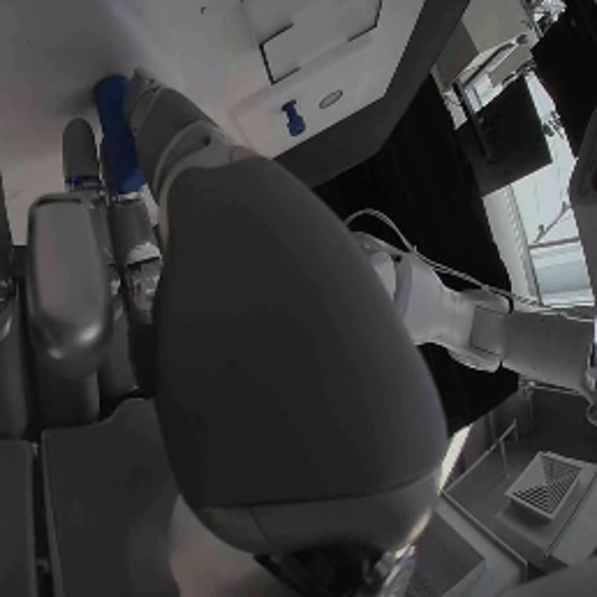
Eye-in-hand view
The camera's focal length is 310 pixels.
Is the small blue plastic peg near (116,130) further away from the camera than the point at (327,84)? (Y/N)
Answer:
N
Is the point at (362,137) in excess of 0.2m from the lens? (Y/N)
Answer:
Y
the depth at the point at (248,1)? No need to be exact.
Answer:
11cm
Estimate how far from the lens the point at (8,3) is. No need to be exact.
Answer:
4cm
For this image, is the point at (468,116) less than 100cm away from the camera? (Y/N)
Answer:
N
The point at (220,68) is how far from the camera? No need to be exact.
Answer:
15cm
